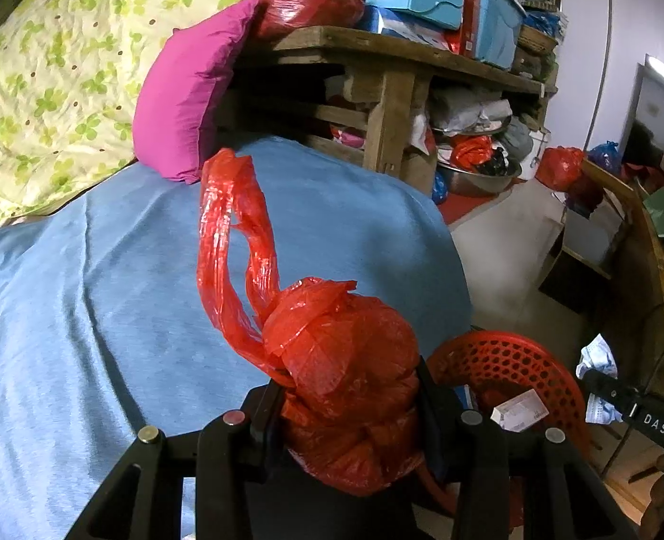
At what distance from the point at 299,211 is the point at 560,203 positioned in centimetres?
178.9

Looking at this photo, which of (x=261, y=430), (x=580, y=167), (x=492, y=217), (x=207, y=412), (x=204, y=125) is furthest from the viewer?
(x=580, y=167)

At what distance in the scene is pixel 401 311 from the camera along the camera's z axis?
11.23 inches

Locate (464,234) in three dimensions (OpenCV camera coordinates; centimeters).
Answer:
(52.9, -15.0, 108.4)

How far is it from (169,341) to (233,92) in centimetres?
111.6

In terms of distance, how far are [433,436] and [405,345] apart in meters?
0.031

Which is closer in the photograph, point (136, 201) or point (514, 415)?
point (514, 415)

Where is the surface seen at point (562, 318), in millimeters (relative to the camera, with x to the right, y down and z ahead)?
(780, 152, 758)

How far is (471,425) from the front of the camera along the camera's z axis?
0.223 ft

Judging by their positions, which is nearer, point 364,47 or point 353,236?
point 353,236

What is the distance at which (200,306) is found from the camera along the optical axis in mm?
269

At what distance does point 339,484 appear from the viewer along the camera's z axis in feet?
0.245

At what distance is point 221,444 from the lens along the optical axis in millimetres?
65

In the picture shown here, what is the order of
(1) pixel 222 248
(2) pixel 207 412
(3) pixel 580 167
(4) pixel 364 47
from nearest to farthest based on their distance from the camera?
(1) pixel 222 248, (2) pixel 207 412, (4) pixel 364 47, (3) pixel 580 167

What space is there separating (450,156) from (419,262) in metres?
1.076

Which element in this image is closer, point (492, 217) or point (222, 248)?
point (222, 248)

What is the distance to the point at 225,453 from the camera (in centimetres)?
6.1

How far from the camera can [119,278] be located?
0.299 meters

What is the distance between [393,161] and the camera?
2.254 ft

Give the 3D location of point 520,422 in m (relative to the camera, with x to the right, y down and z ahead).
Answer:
(0.223, 0.179, 0.261)

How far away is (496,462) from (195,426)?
0.216 meters

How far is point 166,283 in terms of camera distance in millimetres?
293

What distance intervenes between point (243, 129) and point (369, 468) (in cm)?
125.2
